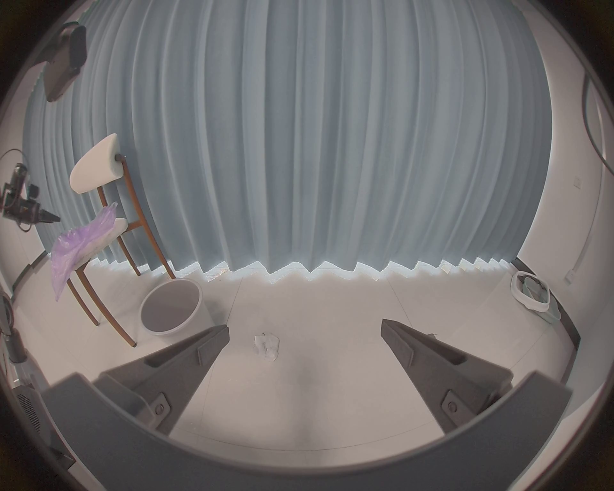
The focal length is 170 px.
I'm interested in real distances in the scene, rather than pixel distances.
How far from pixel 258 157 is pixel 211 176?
210 mm

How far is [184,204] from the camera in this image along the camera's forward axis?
630 millimetres

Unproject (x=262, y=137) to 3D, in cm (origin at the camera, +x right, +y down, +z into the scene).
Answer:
(-14.9, -36.9, 49.5)

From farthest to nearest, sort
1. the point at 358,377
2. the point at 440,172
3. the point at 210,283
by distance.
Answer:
1. the point at 210,283
2. the point at 440,172
3. the point at 358,377

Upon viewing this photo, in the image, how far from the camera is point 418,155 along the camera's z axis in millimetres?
528

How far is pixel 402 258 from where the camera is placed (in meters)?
0.826

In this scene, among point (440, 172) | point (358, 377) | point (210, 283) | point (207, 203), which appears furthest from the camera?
point (210, 283)

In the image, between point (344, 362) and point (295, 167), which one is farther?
point (295, 167)

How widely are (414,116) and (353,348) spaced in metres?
0.874

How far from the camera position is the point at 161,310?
1.475 feet

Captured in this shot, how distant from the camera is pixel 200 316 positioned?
0.423 m

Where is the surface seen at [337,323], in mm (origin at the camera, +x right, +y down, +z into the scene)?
(127, 312, 628)

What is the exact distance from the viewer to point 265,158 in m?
0.549

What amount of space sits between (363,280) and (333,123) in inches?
28.58

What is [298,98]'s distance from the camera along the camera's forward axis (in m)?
0.462

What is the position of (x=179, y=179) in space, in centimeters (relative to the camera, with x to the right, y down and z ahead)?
(-53.4, -27.8, 56.9)

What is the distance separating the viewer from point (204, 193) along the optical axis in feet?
2.212

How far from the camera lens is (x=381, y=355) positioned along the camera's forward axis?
0.487m

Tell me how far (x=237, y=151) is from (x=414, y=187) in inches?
29.63

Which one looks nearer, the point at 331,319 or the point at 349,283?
the point at 331,319

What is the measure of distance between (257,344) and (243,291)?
1.039 ft

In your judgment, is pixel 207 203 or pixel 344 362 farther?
pixel 207 203

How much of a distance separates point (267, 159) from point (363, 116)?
37.9cm
